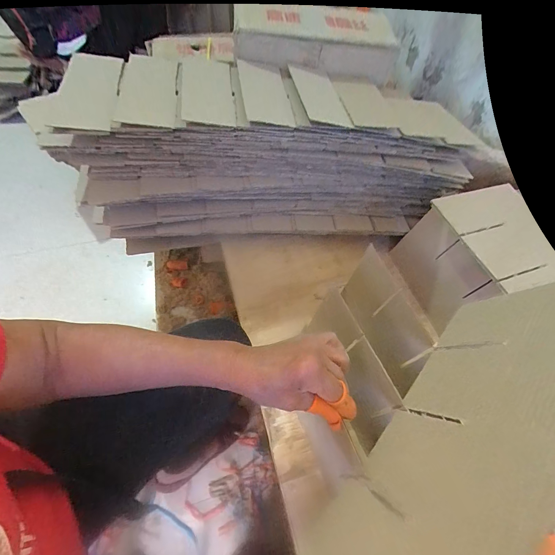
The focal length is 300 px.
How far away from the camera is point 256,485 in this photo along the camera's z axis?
2.269ft

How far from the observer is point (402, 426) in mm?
294

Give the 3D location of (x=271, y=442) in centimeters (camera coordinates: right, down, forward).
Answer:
(-0.8, 24.1, 43.2)

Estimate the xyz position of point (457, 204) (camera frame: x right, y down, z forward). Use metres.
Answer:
(0.288, -0.117, 0.473)

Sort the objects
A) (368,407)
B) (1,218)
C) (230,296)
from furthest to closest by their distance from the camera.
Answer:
(1,218)
(230,296)
(368,407)

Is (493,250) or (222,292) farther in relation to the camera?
(222,292)

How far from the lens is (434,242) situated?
529 mm

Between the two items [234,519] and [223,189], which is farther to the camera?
[234,519]

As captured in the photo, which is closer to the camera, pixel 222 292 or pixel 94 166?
pixel 94 166

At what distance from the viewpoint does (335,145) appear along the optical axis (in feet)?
1.462

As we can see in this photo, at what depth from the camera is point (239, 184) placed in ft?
1.631

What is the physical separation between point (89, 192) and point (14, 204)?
0.819 m

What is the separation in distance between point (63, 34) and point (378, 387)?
787 millimetres

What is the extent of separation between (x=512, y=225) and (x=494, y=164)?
0.936ft

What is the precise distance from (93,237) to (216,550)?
92.8 cm

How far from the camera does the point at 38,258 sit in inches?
37.62

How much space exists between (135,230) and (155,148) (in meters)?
0.155

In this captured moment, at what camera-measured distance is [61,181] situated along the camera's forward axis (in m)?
0.992

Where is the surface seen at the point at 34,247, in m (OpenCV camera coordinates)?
(-0.787, -0.097, 0.958)

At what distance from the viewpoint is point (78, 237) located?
97.5 cm

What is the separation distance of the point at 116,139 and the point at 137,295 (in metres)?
0.623

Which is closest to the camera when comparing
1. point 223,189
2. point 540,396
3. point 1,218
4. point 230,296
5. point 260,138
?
point 540,396

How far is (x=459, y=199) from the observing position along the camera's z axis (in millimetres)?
473
